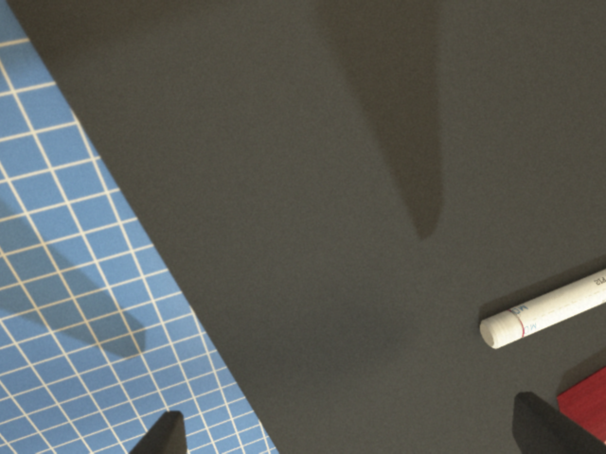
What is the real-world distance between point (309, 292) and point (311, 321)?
0.037ft

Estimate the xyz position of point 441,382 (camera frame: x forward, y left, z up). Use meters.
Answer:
(0.192, -0.053, -0.060)

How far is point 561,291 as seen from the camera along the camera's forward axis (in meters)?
0.178

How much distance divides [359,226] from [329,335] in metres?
0.040

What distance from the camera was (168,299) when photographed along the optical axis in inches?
5.20

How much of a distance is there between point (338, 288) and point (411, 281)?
2.5 cm

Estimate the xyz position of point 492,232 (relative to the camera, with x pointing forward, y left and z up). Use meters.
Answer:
(0.155, -0.059, -0.002)

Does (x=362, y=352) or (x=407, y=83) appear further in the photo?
(x=362, y=352)

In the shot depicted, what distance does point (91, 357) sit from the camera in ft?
0.442

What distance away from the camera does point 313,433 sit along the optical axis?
183mm

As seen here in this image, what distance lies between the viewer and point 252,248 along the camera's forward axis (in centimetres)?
13.0

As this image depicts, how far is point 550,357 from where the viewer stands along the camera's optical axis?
20.8cm

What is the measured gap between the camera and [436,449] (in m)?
0.220

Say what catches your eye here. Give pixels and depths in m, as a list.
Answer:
- pen (598, 288): 0.177 m

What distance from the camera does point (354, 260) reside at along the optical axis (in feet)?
0.470

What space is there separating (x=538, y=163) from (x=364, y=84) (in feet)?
0.210
